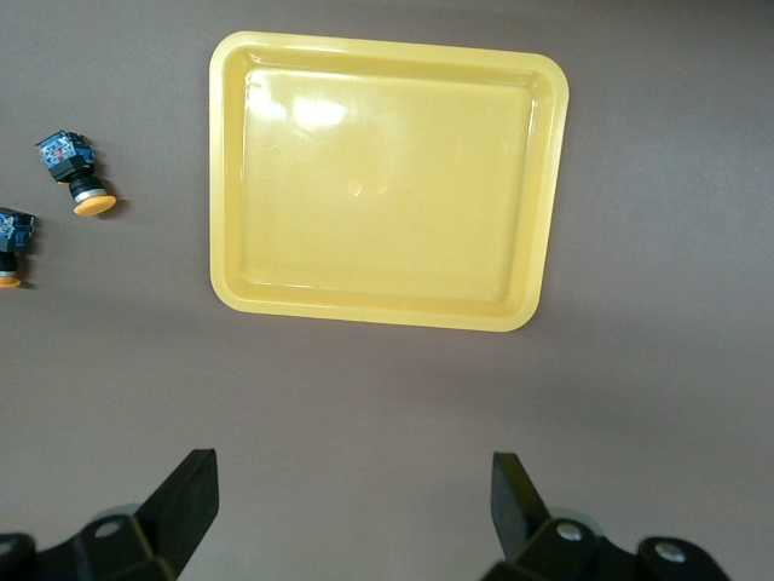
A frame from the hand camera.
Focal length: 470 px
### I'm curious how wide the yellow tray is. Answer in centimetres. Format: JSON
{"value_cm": 33.4}

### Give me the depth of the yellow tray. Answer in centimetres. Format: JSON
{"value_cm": 47.3}

